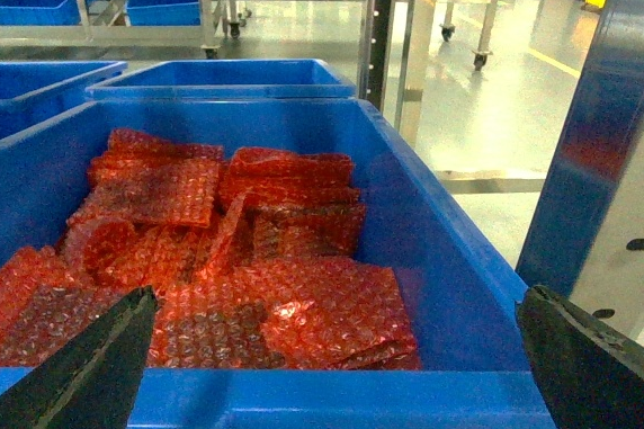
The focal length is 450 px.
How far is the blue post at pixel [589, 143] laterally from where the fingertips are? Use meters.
0.137 m to the right, more or less.
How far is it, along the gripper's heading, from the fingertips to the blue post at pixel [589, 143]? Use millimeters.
Around 133 mm forward.
